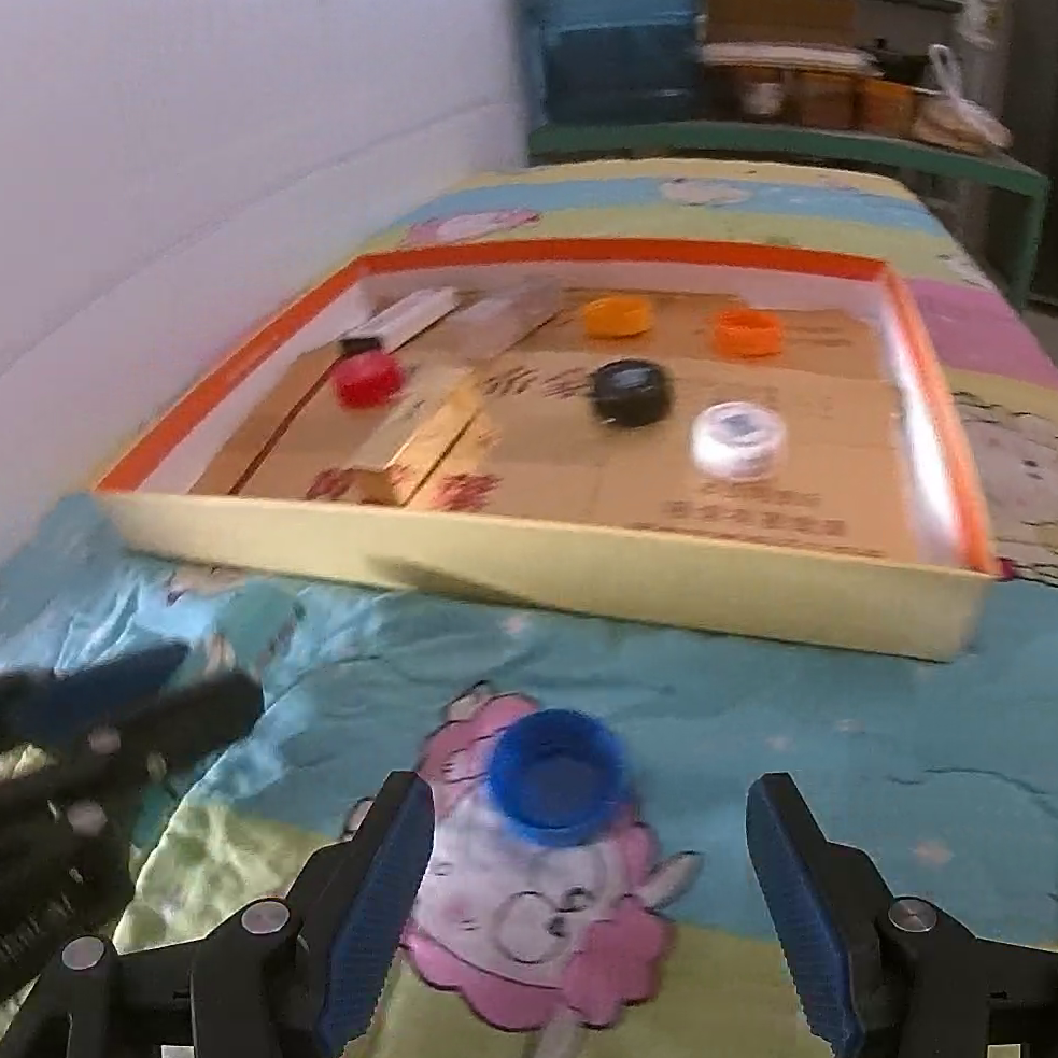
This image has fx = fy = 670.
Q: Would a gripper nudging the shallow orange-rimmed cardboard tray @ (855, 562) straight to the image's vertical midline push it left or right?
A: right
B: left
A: B
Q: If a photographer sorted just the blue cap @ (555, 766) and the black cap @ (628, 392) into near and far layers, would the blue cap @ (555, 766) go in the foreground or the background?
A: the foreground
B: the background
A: A
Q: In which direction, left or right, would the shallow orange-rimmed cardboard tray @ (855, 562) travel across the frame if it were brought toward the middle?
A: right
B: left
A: B
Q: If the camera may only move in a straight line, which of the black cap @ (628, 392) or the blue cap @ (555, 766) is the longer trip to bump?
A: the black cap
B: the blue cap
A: A
